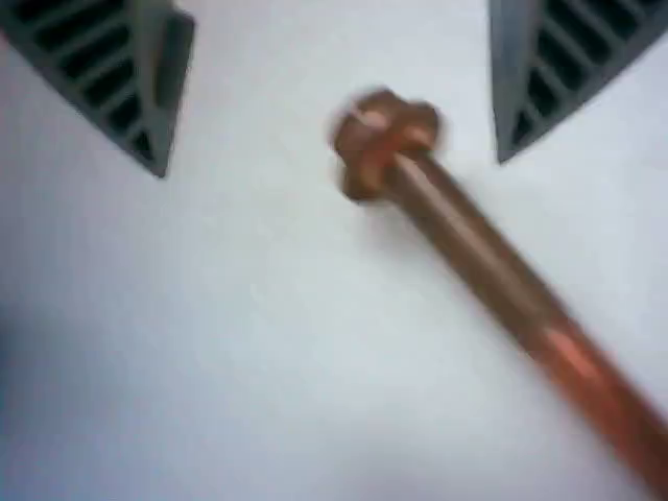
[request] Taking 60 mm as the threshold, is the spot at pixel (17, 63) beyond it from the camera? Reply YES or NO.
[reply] YES
